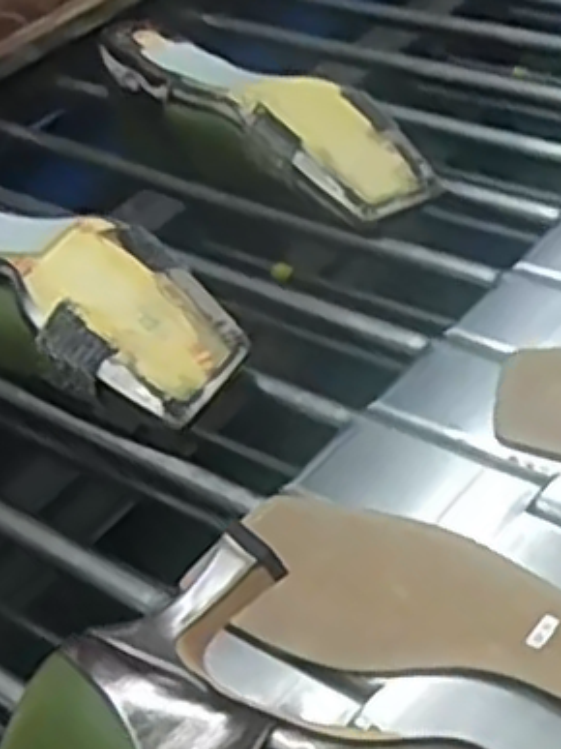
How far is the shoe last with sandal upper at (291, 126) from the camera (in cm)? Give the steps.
Edge pixels: (104, 67), (442, 189)
True span ≈ 21.0 cm
Span in pixels = √((442 − 104)² + (189 − 67)²) = 359 px
Focal length ≈ 1230 px
Distance from the camera = focal length × true span ÷ span in pixels = 1230 × 21.0 ÷ 359 = 71.9 cm
